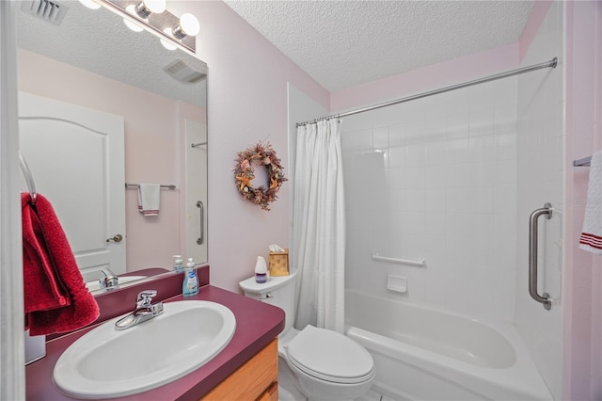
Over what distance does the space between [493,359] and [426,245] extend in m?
0.85

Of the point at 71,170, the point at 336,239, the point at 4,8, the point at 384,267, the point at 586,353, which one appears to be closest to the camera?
the point at 4,8

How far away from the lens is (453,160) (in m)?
1.93

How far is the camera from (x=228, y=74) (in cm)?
140

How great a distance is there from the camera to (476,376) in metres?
1.21

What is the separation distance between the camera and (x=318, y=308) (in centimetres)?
176

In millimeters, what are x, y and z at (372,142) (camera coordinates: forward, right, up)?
(2287, 685, 558)

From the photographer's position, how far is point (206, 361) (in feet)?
2.11

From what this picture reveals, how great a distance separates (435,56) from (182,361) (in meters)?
2.45

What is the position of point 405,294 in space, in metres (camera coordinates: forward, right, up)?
(2.12, 0.94, -0.84)

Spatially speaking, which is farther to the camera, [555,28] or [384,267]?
[384,267]

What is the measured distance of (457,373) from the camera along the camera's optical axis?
1.25 metres

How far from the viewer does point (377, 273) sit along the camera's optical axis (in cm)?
225

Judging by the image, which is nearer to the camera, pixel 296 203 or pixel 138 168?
pixel 138 168

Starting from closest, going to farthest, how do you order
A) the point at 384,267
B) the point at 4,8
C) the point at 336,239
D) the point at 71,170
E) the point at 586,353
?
the point at 4,8
the point at 71,170
the point at 586,353
the point at 336,239
the point at 384,267

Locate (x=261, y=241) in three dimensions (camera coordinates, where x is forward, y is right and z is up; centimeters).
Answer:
(163, -27, -28)

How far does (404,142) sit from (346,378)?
183 centimetres

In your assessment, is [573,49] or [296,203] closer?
[573,49]

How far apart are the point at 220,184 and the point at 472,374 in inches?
65.5

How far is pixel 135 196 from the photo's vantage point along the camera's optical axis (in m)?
0.98

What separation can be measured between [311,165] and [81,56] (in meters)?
1.37

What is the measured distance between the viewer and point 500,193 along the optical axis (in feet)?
5.82

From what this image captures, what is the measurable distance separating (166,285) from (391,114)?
7.07ft
